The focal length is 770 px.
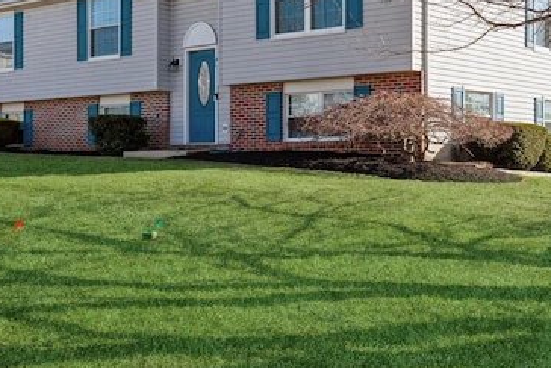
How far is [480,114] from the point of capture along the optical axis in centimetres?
1589

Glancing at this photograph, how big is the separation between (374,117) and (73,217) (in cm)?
617

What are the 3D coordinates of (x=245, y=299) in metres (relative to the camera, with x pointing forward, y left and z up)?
(5.68, 0.22, -0.85)

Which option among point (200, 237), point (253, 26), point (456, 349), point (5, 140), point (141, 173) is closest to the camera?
point (456, 349)

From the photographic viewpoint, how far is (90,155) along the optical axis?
18075mm

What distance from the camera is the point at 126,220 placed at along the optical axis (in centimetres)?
807

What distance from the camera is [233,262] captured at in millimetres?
6611

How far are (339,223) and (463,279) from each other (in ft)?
6.84

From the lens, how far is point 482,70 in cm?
1605

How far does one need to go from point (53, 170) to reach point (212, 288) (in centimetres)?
740

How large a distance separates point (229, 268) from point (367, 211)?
2752mm

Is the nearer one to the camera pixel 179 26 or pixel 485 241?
pixel 485 241

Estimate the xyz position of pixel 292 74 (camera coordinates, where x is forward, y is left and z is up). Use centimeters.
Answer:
(1558, -36, 222)

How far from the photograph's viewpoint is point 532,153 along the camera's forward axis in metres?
15.2

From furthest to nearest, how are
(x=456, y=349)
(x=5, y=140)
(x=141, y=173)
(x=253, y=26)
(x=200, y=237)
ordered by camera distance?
(x=5, y=140) > (x=253, y=26) > (x=141, y=173) > (x=200, y=237) > (x=456, y=349)

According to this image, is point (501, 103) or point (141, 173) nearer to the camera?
point (141, 173)

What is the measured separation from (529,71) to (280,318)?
1421cm

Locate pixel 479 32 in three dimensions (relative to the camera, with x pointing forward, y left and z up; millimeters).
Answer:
(15776, -4233, 3147)

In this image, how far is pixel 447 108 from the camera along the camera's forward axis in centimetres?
1345

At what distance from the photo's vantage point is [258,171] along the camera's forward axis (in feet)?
40.3

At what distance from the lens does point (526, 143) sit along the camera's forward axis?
1493 centimetres

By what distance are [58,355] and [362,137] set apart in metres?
9.98

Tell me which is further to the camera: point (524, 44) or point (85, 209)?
point (524, 44)
